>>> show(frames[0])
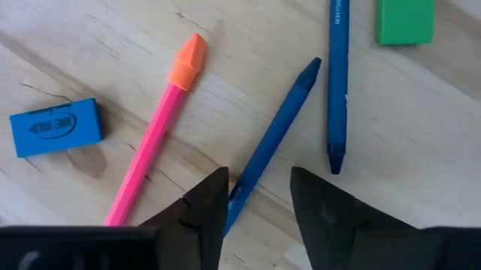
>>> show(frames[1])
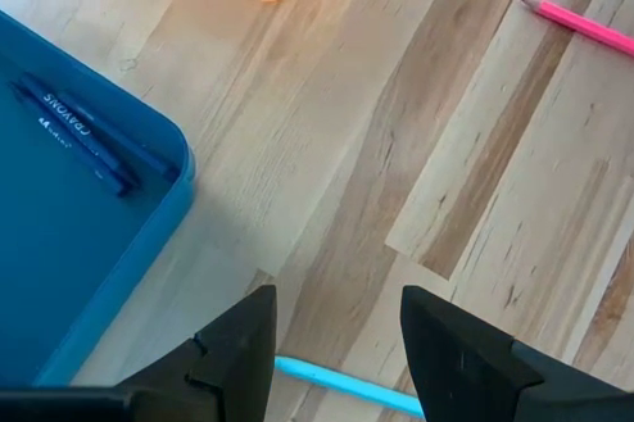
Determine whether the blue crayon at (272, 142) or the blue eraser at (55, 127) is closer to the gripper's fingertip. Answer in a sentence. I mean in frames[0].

That would be the blue crayon.

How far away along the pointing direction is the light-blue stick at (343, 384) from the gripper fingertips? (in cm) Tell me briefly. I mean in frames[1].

9.3 centimetres along the approach axis.

